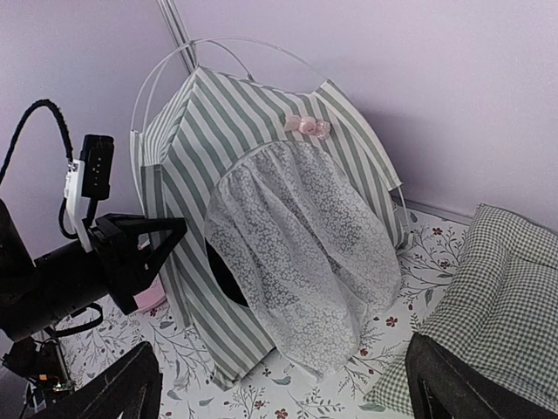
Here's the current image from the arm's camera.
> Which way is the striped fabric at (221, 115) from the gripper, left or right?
left
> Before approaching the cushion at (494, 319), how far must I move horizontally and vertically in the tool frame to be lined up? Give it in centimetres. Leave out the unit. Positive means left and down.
-26.1, 15.5
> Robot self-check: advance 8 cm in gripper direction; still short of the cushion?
Yes
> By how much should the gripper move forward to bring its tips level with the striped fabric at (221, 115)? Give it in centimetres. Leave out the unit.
27.1
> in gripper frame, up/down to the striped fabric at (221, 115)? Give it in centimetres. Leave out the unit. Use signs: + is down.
-4.5
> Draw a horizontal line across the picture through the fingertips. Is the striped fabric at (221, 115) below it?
No
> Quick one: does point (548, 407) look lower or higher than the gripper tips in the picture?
Lower
